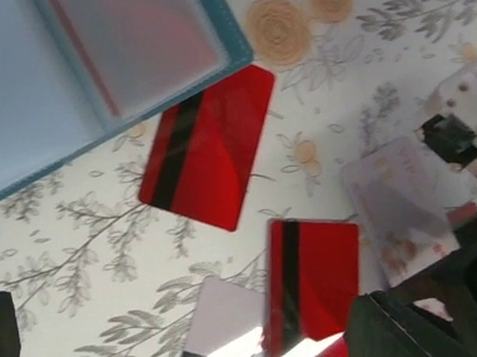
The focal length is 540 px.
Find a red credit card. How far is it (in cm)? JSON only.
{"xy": [200, 163], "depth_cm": 26.5}
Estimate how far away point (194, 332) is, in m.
0.254
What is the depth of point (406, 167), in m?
0.307
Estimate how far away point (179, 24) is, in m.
0.233
